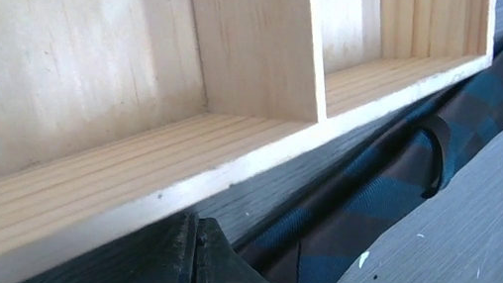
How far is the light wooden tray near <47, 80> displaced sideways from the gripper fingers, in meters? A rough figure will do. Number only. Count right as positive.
-0.04
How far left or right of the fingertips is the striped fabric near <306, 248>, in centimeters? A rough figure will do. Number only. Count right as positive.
+5
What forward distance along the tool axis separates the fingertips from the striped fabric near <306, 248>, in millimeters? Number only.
8
